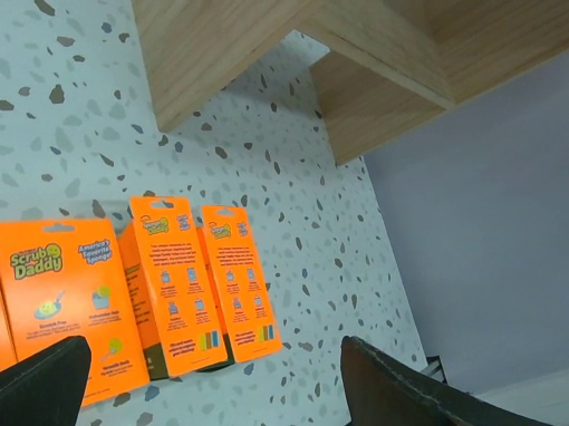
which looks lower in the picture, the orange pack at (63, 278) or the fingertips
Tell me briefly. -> In the picture, the fingertips appear lower than the orange pack at (63, 278).
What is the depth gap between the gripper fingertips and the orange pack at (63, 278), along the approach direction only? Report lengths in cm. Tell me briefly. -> 14.7 centimeters more.
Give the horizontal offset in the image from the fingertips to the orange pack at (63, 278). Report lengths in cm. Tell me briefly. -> 13.0 centimeters left, more or less.
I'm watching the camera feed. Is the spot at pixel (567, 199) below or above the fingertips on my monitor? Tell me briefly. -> The spot at pixel (567, 199) appears above the fingertips in the picture.
